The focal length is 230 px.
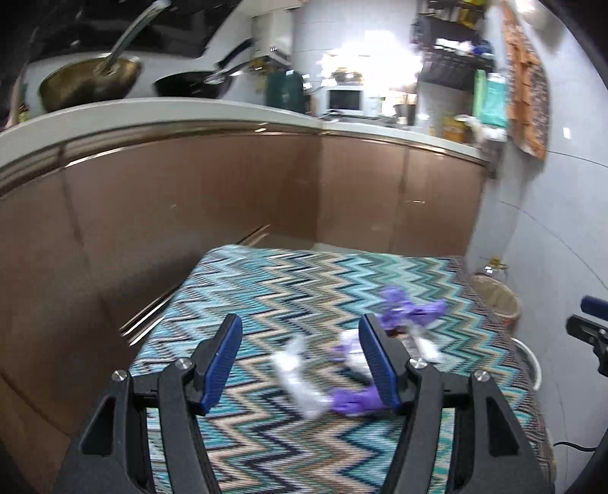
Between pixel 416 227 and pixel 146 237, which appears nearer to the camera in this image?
pixel 146 237

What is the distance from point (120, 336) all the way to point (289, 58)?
75.63 inches

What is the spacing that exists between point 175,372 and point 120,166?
1.182 ft

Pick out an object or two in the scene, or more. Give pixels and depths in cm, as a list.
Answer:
- purple bag (410, 308): 29.8 cm

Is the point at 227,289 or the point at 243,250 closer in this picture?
the point at 227,289

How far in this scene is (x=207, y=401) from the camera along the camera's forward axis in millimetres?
62

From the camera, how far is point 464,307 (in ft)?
1.164

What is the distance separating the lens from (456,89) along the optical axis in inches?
41.64

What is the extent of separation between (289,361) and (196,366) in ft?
0.614

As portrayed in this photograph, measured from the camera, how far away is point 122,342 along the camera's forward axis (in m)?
0.319

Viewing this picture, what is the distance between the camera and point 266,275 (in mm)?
431

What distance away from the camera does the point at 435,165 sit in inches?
38.07

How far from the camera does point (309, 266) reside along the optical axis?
0.462 m

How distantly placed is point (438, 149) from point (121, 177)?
1.231 meters

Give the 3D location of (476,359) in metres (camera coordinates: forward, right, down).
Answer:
(0.251, 0.265, 0.156)

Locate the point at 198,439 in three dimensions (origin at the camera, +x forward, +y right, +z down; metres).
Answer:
(0.044, -0.028, 0.049)

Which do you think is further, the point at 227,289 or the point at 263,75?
the point at 263,75

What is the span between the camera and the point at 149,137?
299 mm
